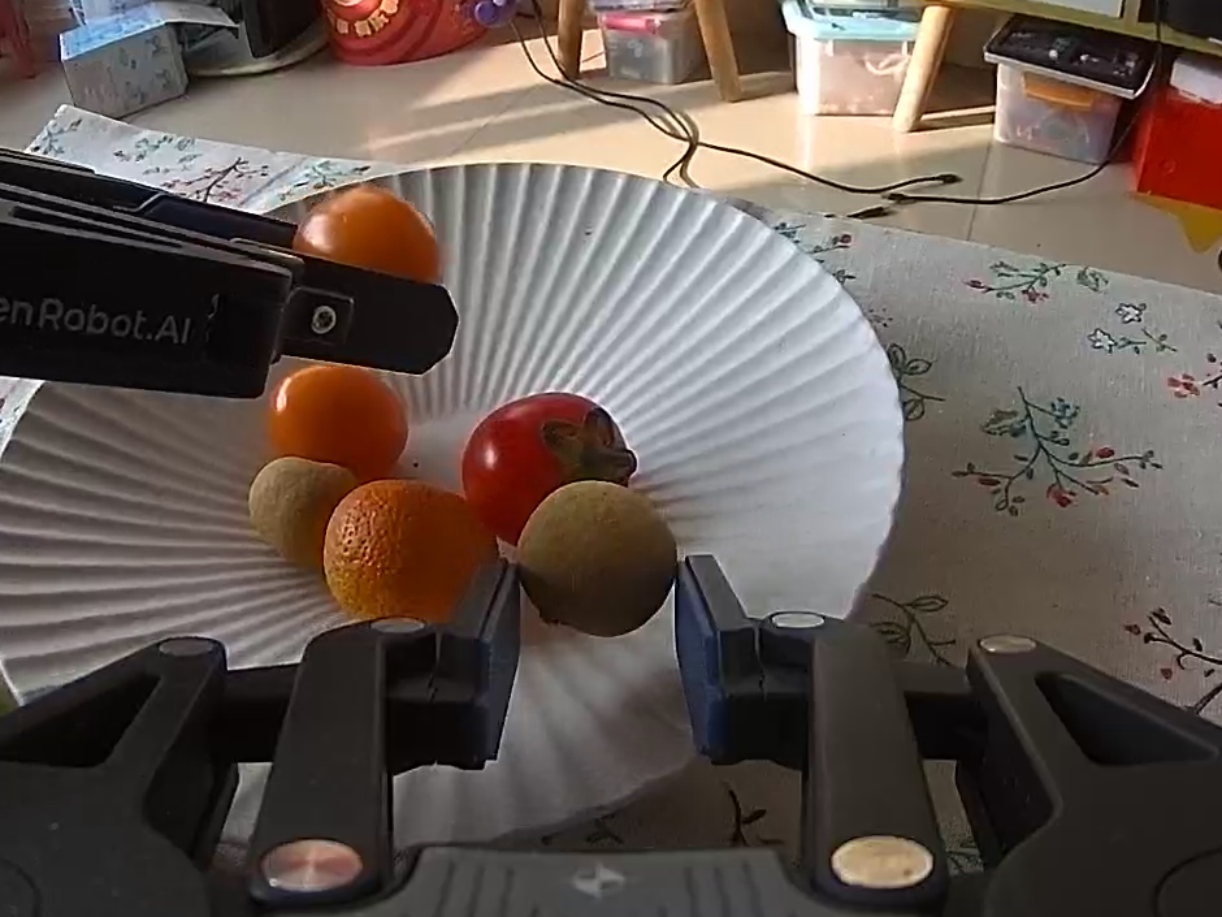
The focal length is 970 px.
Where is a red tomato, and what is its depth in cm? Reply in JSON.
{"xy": [533, 445], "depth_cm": 19.7}
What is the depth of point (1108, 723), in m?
0.072
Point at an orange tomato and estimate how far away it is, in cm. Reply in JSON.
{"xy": [367, 228], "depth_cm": 19.1}
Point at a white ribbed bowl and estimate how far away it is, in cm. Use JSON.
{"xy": [742, 373], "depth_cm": 22.7}
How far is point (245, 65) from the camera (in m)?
1.344
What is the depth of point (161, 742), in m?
0.070
